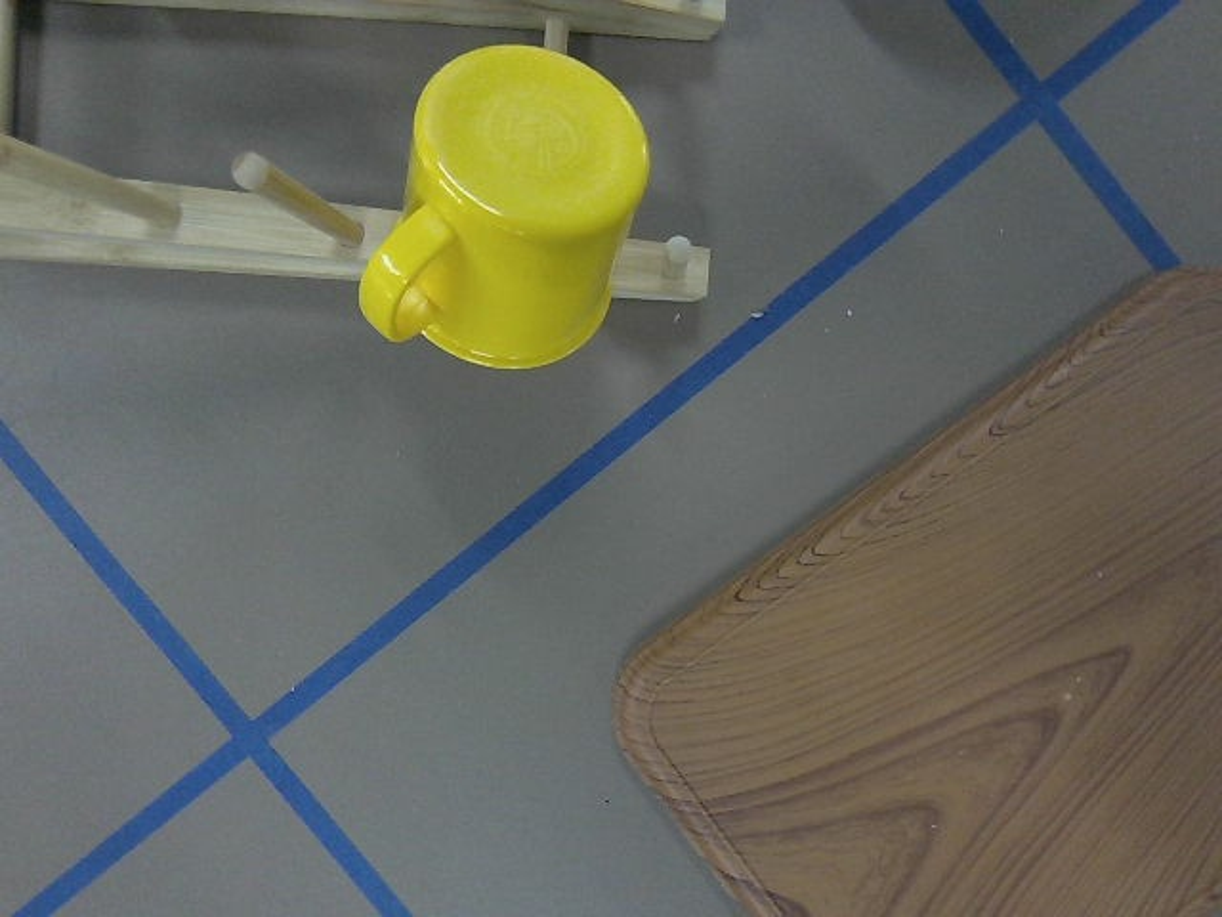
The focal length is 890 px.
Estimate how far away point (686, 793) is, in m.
0.344
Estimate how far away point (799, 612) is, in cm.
33.9
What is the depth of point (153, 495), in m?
0.351
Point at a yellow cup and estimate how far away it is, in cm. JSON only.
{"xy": [527, 170], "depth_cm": 23.7}
